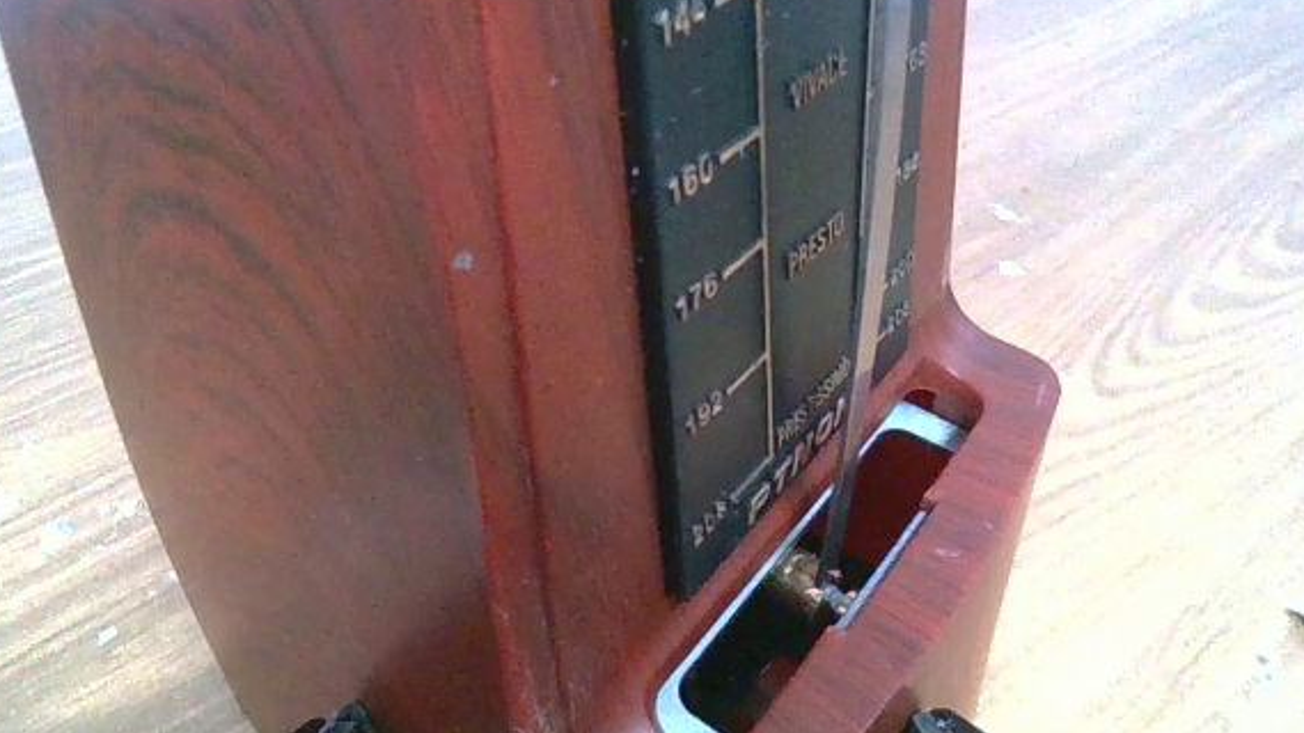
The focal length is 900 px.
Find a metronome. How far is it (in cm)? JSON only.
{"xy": [574, 429], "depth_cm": 6.5}
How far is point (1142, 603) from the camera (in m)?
0.16
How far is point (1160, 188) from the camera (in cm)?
25.8
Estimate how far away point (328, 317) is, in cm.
6.6
